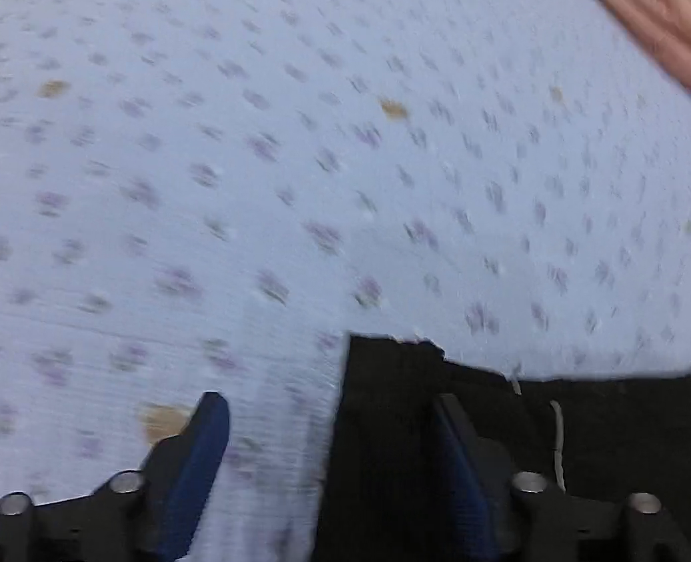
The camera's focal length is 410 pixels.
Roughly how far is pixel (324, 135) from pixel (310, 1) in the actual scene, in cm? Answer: That's roughly 18.9 cm.
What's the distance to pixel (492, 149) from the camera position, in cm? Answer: Depth: 27.4 cm.
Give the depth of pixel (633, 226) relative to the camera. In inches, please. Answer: Depth: 11.4 in.
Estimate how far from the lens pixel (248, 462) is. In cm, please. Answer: Estimated at 15.1 cm.
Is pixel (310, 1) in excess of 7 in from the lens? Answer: yes
